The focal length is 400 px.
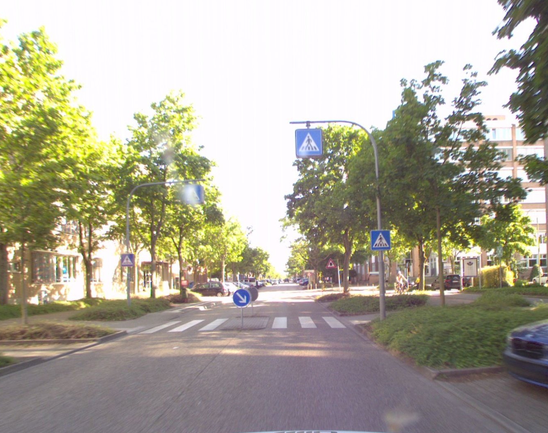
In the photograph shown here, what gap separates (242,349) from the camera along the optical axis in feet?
28.4

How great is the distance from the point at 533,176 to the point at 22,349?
14.7m

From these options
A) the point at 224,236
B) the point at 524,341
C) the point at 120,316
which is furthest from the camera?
the point at 224,236

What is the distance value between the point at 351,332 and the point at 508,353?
7053mm

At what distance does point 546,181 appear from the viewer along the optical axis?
450 inches

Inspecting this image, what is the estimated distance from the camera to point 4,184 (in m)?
11.6

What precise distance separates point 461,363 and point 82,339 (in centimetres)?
990

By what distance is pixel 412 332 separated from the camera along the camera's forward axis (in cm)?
739

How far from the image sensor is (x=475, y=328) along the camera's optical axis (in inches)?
248

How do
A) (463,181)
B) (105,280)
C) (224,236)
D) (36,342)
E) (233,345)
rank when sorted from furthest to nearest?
(224,236), (105,280), (463,181), (36,342), (233,345)

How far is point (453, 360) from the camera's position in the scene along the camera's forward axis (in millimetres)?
6109

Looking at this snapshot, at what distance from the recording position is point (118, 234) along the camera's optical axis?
29.3 meters

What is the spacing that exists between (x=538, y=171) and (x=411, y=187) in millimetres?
3730

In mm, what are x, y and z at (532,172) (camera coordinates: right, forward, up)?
(7482, 11325, 1238)

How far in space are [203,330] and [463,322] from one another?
8.50 meters

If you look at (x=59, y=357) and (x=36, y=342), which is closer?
(x=59, y=357)

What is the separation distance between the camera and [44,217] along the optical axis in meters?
14.3

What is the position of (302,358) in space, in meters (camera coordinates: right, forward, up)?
(0.57, 7.46, -2.74)

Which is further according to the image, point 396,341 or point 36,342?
point 36,342

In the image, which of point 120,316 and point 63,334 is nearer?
point 63,334

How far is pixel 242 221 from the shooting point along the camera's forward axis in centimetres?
4827

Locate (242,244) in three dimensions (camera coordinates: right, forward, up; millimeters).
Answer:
(-4267, 57009, -4025)

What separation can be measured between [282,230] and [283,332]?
150ft
